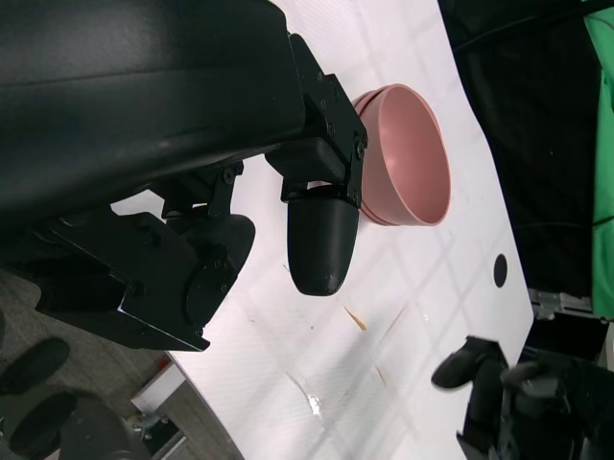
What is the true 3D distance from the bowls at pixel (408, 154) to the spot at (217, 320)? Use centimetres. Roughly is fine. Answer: 24 centimetres
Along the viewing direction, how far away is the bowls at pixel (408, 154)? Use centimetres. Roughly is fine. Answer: 38 centimetres
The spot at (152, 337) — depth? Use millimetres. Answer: 91 millimetres
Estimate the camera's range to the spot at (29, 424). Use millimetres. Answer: 508 millimetres
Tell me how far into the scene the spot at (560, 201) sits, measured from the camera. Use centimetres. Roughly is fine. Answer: 90 centimetres
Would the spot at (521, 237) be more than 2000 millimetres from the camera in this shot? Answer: nope
